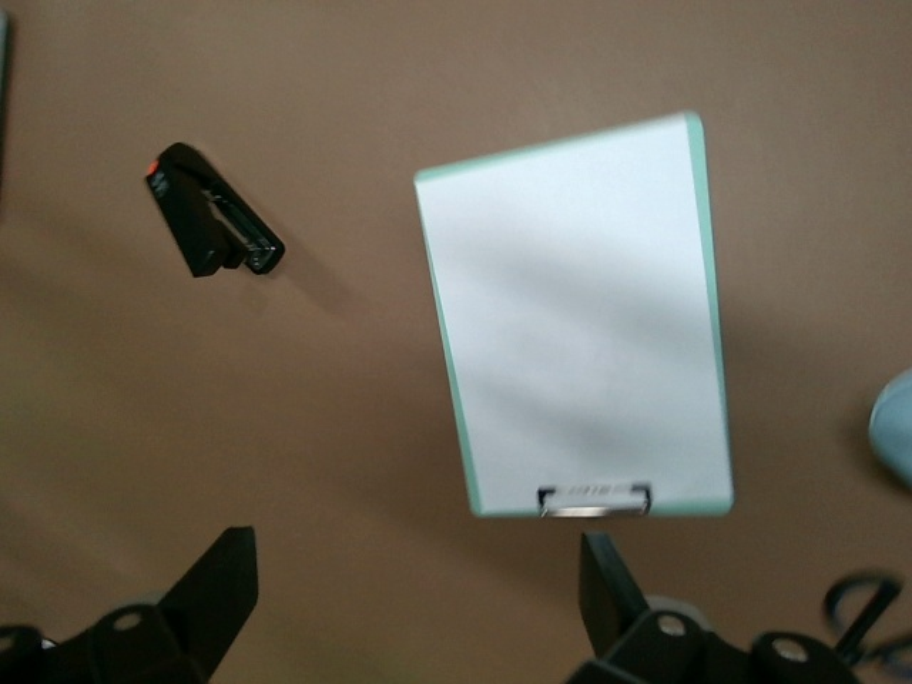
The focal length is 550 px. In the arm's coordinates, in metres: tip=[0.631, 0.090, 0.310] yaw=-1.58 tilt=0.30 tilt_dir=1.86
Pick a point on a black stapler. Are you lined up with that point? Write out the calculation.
Black stapler: at (217, 228)
Spot straight below the gripper: (547, 343)
Error right in the picture ≈ -0.263 m
Error up in the picture ≈ 0.098 m
Picture right, in the arm's axes = (cos(yaw), sin(yaw)) = (cos(-1.58), sin(-1.58)) = (-0.009, -1.000)
Picture up, in the arm's axes = (-sin(yaw), cos(yaw)) = (1.000, -0.009)
Move = error right × picture right + error up × picture up = -0.263 × (-0.009, -1.000) + 0.098 × (1.000, -0.009) = (0.100, 0.262) m
New position = tip + move = (0.631, 0.090) + (0.100, 0.262) = (0.731, 0.352) m
Length of the move = √(0.100² + 0.262²) = 0.280 m
Lined up (within 0.02 m)? 0.280 ≥ 0.02, so no
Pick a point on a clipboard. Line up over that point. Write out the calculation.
Clipboard: at (567, 245)
Spot straight below the gripper: (547, 343)
Error right in the picture ≈ 0.015 m
Error up in the picture ≈ 0.079 m
Picture right, in the arm's axes = (cos(yaw), sin(yaw)) = (cos(-1.58), sin(-1.58)) = (-0.009, -1.000)
Picture up, in the arm's axes = (-sin(yaw), cos(yaw)) = (1.000, -0.009)
Move = error right × picture right + error up × picture up = 0.015 × (-0.009, -1.000) + 0.079 × (1.000, -0.009) = (0.079, -0.016) m
New position = tip + move = (0.631, 0.090) + (0.079, -0.016) = (0.710, 0.074) m
Length of the move = √(0.079² + (-0.016)²) = 0.081 m
Lined up to begin with (within 0.02 m)? 0.081 ≥ 0.02, so no
